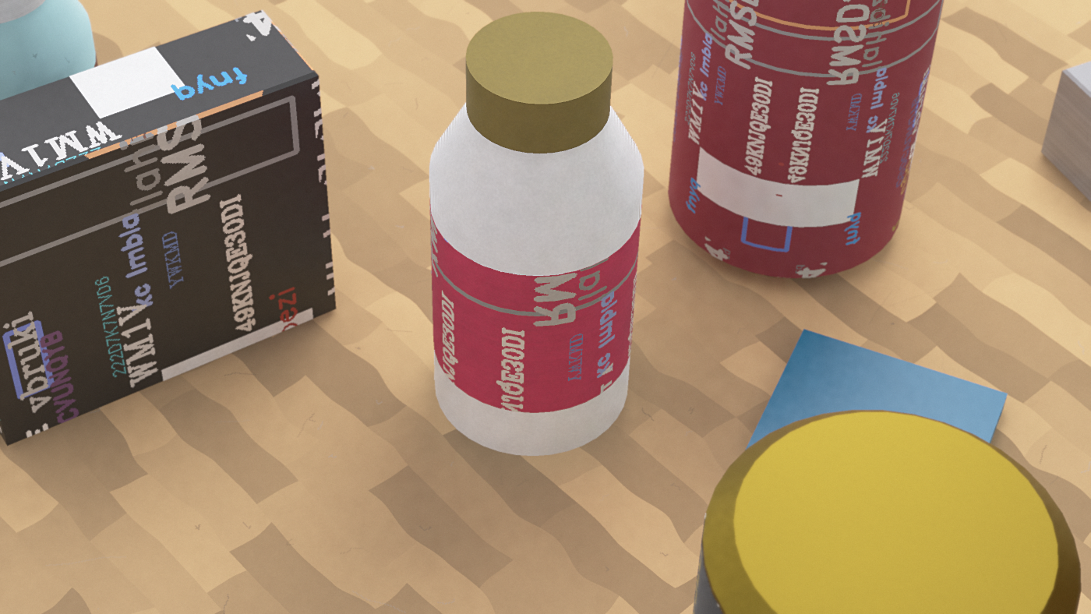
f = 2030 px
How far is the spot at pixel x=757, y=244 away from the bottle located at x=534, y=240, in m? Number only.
0.094
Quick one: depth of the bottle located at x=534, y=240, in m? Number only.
0.417
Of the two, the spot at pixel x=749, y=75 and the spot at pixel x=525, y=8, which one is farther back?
spot at pixel x=525, y=8
